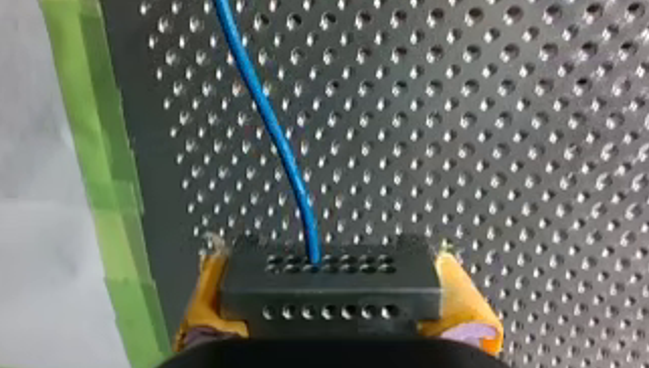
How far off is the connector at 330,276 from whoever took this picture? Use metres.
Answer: 0.117m.
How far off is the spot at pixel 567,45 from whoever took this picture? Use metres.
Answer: 0.332m.
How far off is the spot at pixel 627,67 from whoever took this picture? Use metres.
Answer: 0.332m.
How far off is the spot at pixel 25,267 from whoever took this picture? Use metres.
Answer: 0.514m.
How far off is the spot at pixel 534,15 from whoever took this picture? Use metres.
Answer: 0.326m.
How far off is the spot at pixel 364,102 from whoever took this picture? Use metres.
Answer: 0.371m.
